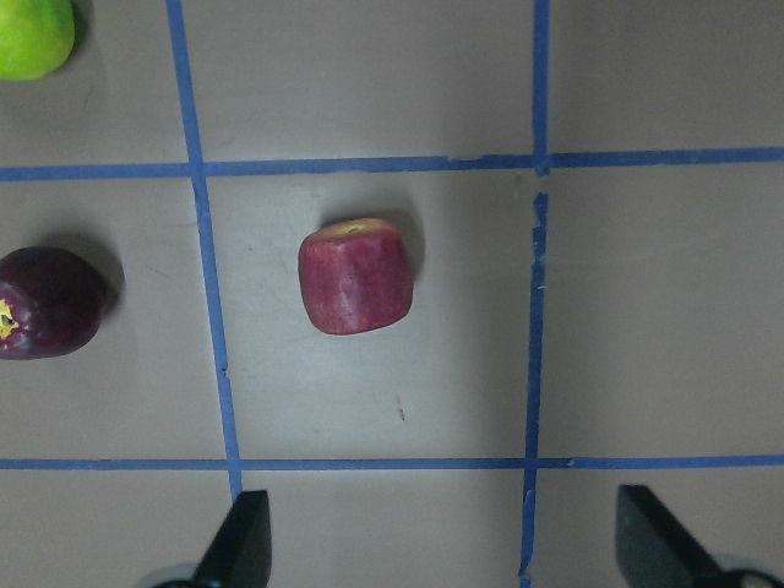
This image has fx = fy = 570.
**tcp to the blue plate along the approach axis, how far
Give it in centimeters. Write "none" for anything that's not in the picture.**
none

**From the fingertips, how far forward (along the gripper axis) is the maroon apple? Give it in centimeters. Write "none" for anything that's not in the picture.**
20.2 cm

